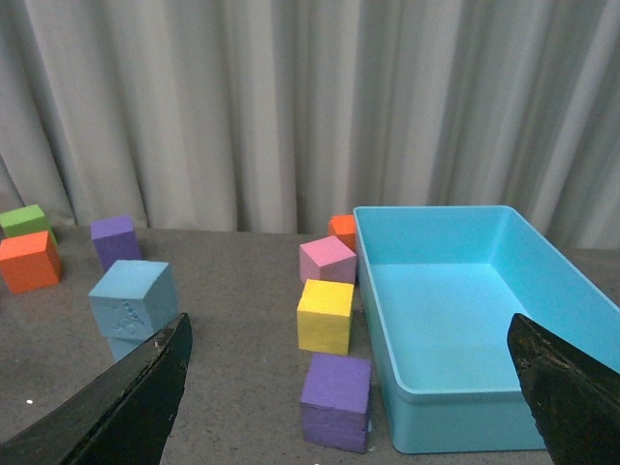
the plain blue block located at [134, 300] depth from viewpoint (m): 0.370
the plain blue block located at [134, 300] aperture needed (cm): 9.5
